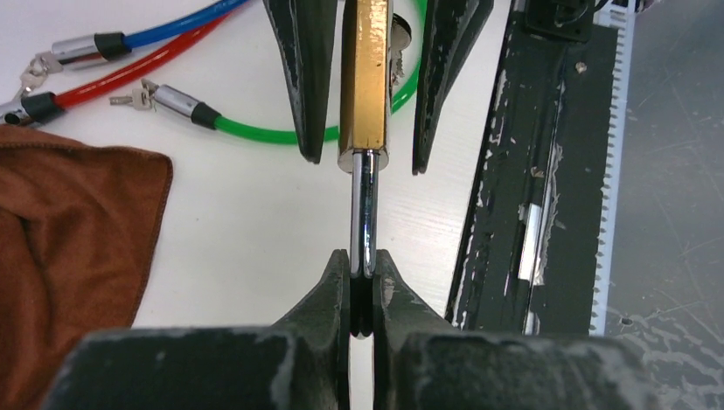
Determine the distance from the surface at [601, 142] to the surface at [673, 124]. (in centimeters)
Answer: It's about 8.1 cm.
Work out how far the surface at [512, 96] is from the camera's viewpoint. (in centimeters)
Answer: 37.0 cm from the camera.
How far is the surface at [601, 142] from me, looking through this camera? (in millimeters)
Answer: Looks like 357 mm.
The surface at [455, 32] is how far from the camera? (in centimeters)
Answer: It's roughly 10.7 cm from the lens.
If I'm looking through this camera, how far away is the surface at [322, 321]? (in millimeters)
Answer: Roughly 79 mm.
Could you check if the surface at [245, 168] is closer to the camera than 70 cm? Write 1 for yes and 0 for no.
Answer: 1
